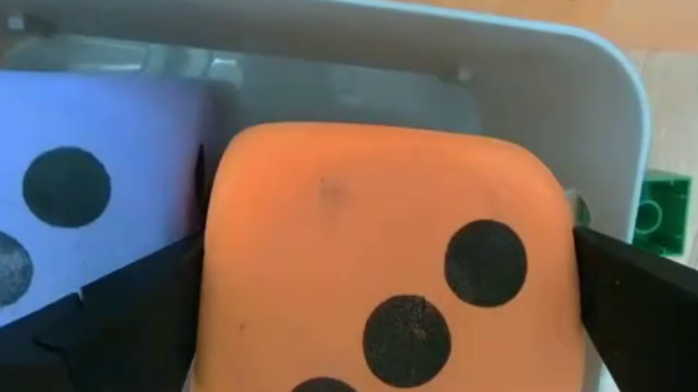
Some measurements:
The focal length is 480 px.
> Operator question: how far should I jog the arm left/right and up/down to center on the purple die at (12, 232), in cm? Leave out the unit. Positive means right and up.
-7.8, 0.8
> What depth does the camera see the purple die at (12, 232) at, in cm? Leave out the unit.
9.8
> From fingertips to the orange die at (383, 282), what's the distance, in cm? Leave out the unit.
2.1
